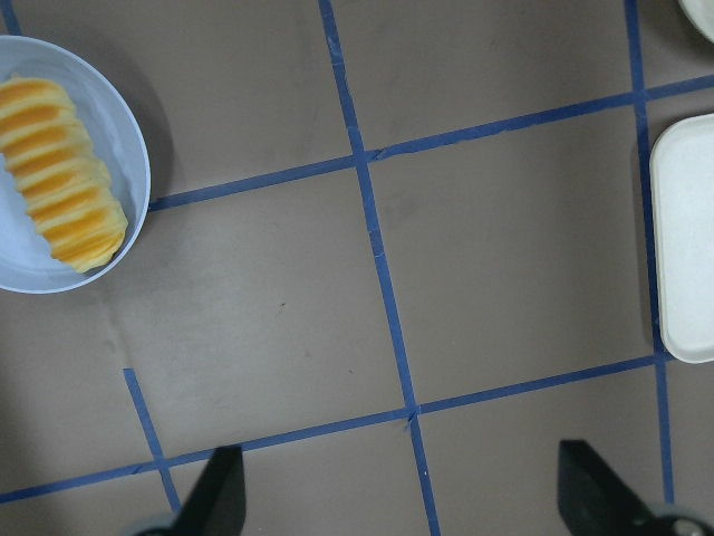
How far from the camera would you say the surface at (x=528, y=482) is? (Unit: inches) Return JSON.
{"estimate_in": 20.3}

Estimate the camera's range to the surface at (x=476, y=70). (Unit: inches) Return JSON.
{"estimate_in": 16.6}

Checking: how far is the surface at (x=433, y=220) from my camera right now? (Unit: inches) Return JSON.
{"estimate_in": 17.7}

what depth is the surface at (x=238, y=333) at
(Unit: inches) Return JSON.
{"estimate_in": 18.4}

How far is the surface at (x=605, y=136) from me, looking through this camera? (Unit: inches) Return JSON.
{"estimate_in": 17.2}

